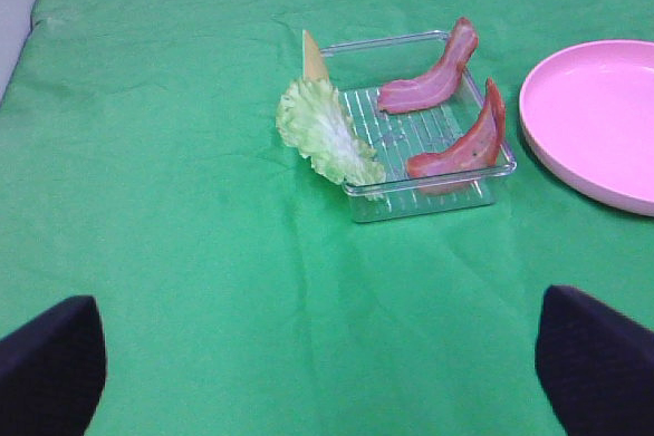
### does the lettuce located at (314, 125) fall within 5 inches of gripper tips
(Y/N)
N

